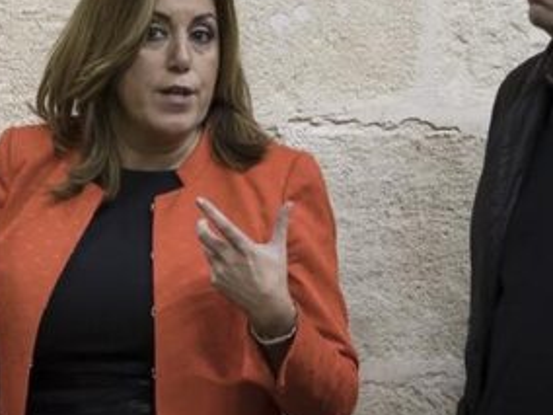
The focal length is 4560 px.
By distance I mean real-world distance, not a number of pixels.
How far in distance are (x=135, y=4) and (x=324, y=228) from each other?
45 centimetres

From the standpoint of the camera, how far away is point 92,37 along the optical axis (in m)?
7.02

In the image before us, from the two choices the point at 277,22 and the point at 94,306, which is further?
the point at 277,22

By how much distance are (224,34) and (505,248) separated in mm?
556

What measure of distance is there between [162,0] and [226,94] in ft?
0.67

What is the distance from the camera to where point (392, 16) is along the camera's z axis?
8.04m

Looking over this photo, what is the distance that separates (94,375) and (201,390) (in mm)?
160

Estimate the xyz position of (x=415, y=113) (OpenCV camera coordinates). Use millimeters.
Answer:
(246, -165, 8048)

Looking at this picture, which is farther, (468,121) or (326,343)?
(468,121)

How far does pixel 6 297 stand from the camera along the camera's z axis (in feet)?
22.6

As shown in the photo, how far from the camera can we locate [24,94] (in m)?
7.72

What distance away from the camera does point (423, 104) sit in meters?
8.05

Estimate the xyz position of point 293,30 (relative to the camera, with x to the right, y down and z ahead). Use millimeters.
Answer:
(29, -311, 7985)

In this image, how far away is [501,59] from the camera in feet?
26.7

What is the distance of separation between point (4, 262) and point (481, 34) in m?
1.48

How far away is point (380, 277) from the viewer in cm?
801

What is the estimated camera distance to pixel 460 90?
8.09 m

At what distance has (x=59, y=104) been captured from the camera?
7110 mm

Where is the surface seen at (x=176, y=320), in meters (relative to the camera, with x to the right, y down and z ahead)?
(-0.15, 0.17, 6.74)
